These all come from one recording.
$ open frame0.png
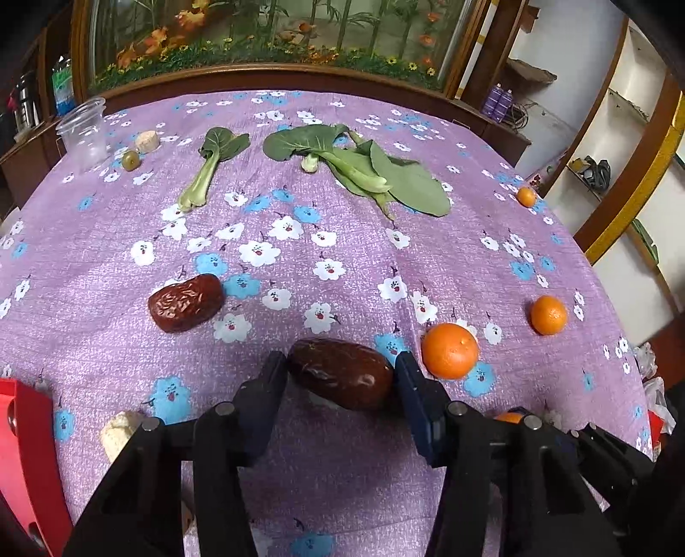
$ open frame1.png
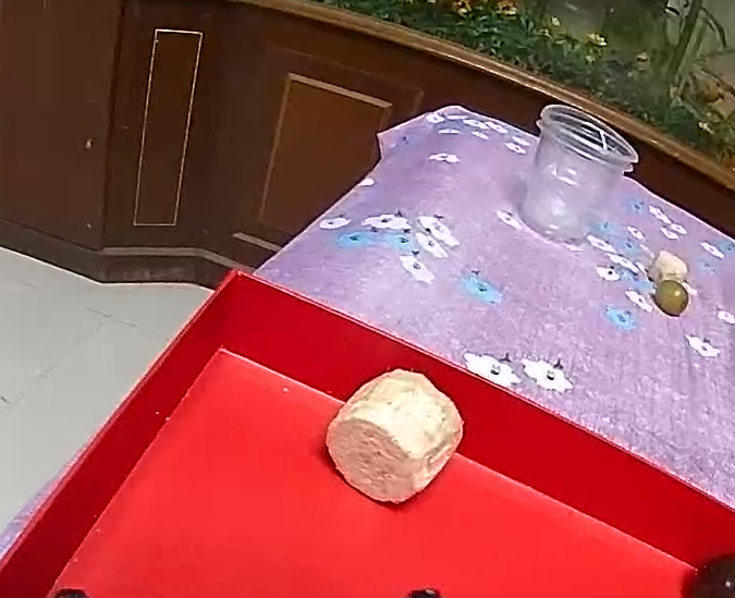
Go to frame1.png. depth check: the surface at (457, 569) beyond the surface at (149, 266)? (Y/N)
N
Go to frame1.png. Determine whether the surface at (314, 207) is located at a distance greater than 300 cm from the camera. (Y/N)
N
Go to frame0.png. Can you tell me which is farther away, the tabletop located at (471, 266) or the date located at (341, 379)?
tabletop
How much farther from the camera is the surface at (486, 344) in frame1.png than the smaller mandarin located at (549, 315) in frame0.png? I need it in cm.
16.2
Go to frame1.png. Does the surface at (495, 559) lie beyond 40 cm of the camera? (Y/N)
N
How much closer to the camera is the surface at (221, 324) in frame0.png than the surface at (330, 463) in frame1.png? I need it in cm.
7.6
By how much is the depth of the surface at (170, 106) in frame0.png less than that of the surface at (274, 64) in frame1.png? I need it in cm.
104.7
